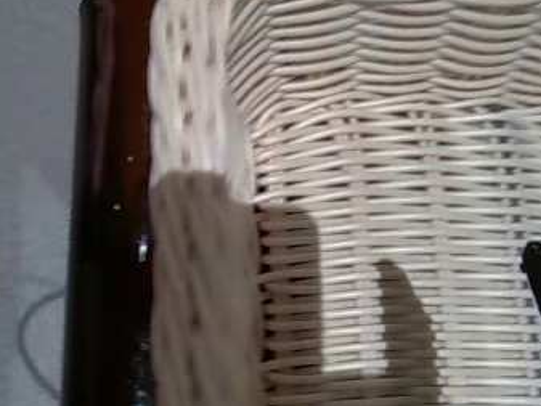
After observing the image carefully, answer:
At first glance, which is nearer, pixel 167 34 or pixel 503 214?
pixel 167 34

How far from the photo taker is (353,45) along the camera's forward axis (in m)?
0.187

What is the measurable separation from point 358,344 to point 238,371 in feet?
0.236

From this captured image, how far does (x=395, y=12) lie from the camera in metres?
0.176

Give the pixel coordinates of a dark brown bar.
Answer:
(109, 294)

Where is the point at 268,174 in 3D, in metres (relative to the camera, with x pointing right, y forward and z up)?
(-0.001, 0.195, 0.009)

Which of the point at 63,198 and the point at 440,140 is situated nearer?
the point at 440,140

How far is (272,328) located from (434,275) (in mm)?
51

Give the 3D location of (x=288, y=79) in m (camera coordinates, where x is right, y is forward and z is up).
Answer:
(0.005, 0.194, 0.038)

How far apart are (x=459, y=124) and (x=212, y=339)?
120 millimetres

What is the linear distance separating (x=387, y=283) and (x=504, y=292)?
0.034 m

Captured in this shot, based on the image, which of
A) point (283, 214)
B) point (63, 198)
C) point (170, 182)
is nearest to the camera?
point (170, 182)

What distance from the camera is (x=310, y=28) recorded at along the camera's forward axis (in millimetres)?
176

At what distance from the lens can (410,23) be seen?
0.180 meters

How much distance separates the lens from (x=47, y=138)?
531 millimetres

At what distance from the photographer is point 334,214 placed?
0.628 ft

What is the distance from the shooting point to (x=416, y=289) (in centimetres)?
19.3

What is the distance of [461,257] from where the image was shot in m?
0.196
